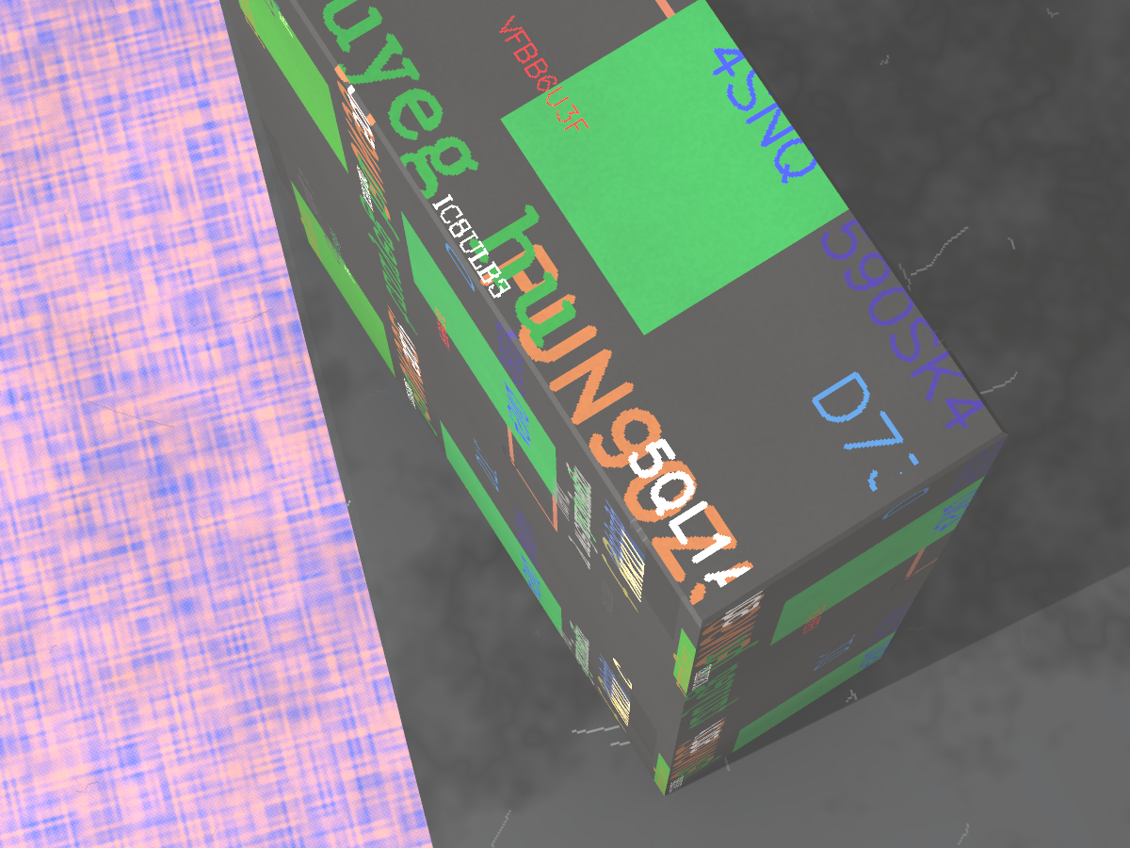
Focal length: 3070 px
checking depth order, the box located at column 632, row 336 or the spot at column 1020, row 59 nearer the camera? Format: JSON
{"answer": "box located at column 632, row 336"}
I want to know how far the spot at column 901, row 328 is from the camera. (Unit: centimeters) Format: JSON
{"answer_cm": 47.9}
Depth reading at the spot at column 187, row 190, in centimeters? Format: JSON
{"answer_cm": 135.9}
Next, the distance between the box located at column 632, row 336 and the spot at column 486, row 736. (Unit: centimeters) Format: JSON
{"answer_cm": 21.6}
How much distance separates the camera from the spot at column 402, row 365, in centimeters? Format: JSON
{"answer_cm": 66.4}
Is the spot at column 638, row 131 nearer than 28 centimetres to the camera or not? Format: JSON
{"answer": false}
The spot at column 901, row 328 to the spot at column 638, row 131, how far, in centimeters? Format: JSON
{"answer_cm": 5.2}
